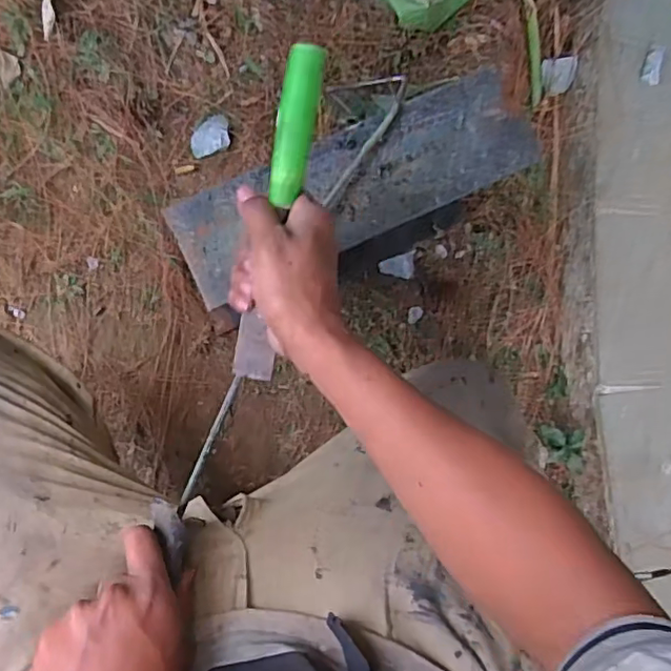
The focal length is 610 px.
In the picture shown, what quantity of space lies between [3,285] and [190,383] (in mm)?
245

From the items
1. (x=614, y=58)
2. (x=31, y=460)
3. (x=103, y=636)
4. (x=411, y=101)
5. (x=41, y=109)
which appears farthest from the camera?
(x=614, y=58)

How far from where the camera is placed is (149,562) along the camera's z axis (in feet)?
1.251

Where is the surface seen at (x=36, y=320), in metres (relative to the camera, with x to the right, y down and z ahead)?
(-0.351, -0.018, 0.679)

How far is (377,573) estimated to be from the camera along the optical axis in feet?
1.506

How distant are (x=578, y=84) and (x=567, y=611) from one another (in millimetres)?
650

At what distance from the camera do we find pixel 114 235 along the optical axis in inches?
27.55

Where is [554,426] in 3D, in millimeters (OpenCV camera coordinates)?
(268, 115, 775)

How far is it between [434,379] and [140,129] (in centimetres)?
44.4

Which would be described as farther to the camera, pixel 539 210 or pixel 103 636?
pixel 539 210

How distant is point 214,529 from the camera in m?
0.451

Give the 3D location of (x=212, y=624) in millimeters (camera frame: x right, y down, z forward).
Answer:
(-86, 202, 406)

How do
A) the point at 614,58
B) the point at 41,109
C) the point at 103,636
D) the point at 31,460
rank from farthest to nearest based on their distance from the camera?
the point at 614,58
the point at 41,109
the point at 31,460
the point at 103,636

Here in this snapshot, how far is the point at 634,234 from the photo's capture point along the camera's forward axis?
0.734 metres

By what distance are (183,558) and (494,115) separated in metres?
0.472

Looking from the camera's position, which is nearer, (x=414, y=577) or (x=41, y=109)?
(x=414, y=577)

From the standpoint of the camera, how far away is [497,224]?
2.545ft

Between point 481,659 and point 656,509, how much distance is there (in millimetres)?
372

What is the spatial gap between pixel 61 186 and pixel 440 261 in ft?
1.524

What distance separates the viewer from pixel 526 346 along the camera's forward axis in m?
0.775

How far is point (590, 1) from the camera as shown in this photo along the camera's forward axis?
78.3cm

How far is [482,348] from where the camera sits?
0.770 meters

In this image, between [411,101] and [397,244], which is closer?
[411,101]
